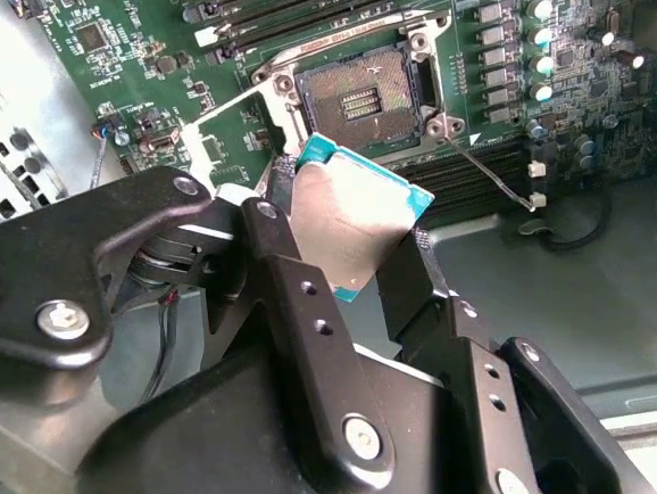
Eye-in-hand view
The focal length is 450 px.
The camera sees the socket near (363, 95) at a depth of 23.7 centimeters.
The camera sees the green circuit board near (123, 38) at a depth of 22.0 centimeters.
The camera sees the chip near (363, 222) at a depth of 14.8 centimeters.
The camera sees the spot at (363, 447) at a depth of 6.1 centimeters.
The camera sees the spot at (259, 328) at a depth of 8.7 centimeters.
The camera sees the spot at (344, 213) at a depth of 14.6 centimeters.
